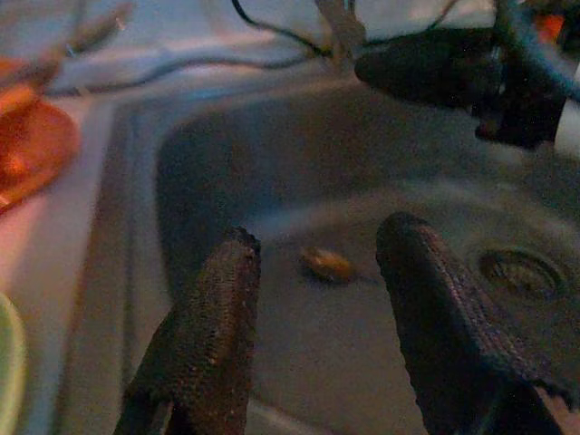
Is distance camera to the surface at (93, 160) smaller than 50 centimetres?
yes
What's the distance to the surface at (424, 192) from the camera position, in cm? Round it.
50 centimetres
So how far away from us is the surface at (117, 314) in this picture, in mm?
150 millimetres
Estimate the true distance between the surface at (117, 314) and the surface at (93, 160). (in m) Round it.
0.16 metres
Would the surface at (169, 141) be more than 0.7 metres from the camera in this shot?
no
